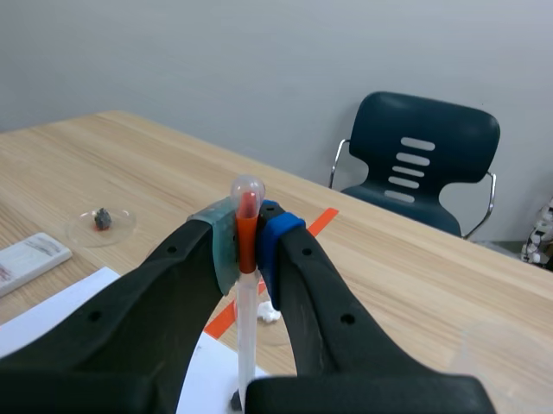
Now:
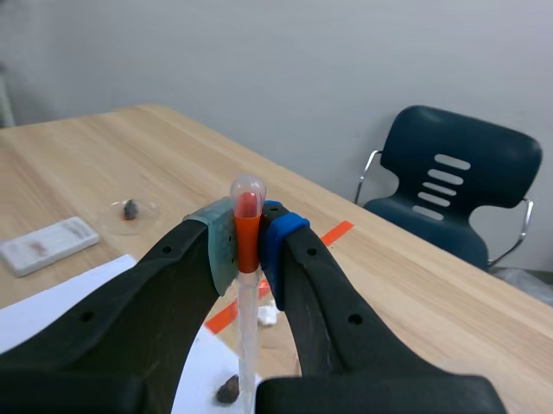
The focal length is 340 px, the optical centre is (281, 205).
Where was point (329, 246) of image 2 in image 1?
[318, 235]
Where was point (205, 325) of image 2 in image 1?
[205, 330]
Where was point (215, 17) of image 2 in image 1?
[167, 15]
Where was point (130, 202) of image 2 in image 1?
[101, 211]
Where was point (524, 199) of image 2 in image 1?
[488, 173]
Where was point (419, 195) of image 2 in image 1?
[389, 179]
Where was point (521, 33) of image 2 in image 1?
[468, 15]
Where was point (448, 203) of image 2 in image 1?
[417, 185]
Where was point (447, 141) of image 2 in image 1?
[411, 123]
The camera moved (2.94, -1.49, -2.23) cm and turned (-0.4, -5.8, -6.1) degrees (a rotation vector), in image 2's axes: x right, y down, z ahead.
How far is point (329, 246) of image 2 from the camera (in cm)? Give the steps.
Same point in image 1: (318, 235)
Lens distortion: small
Corrected for the turn = (318, 235) rotated by (0.4, 5.8, 6.1) degrees = (350, 239)
Disparity in x = 350 - 329 = 21 px
Pixels from centre = 350 - 281 = 69 px
Depth = (focal length × move right - pixels from centre × move ahead) / disparity = (340 × 2.94 - 69 × (-2.23)) / 21 = (999.6 - (-153.87)) / 21 = 1153.47 / 21 = 54.9 cm
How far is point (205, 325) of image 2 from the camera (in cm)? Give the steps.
Same point in image 1: (205, 330)
Lens distortion: small
Corrected for the turn = (205, 330) rotated by (0.4, 5.8, 6.1) degrees = (228, 318)
Disparity in x = 228 - 205 = 23 px
Pixels from centre = 228 - 281 = -53 px
Depth = (focal length × move right - pixels from centre × move ahead) / disparity = (340 × 2.94 - (-53) × (-2.23)) / 23 = (999.6 - 118.19) / 23 = 881.41 / 23 = 38.3 cm
